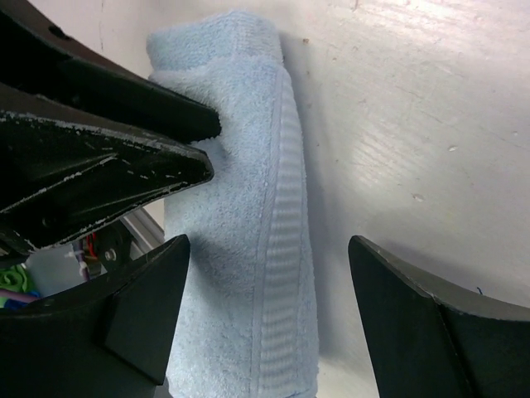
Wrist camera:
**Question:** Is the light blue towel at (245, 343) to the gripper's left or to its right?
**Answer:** left

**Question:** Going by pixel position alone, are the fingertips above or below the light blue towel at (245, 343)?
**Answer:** above

